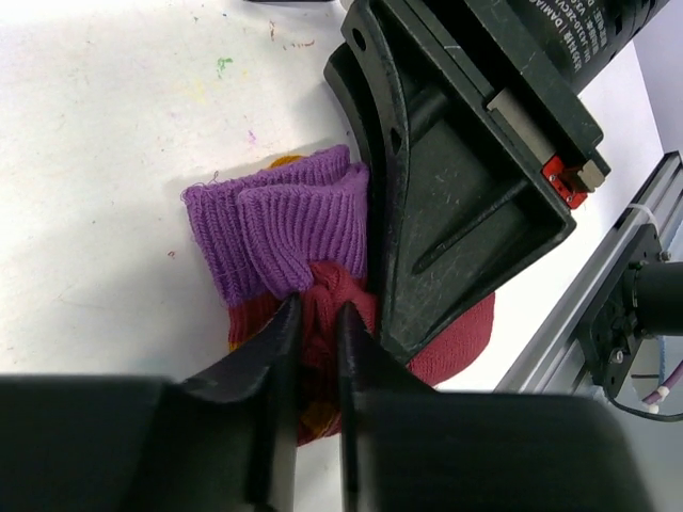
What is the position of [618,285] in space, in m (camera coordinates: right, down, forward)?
(0.232, 0.022, 0.345)

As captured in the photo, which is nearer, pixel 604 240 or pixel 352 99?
pixel 352 99

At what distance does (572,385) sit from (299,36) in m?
0.295

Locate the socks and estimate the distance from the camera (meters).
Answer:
[294, 229], 0.141 meters

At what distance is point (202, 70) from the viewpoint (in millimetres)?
159

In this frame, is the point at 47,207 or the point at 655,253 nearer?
the point at 47,207

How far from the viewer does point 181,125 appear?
0.152 metres

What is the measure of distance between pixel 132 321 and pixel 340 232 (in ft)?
0.246

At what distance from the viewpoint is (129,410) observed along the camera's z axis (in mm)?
37

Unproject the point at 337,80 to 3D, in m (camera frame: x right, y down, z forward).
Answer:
(-0.001, -0.073, 0.171)

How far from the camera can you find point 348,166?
0.171 metres

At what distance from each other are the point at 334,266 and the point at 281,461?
0.063 metres

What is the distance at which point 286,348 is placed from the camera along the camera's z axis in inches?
4.00

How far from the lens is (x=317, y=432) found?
13.3cm

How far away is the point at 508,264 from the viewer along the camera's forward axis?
5.69 inches

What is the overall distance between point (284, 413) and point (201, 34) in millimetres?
143

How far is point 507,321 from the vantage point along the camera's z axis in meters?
0.265

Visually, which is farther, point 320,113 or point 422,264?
point 320,113
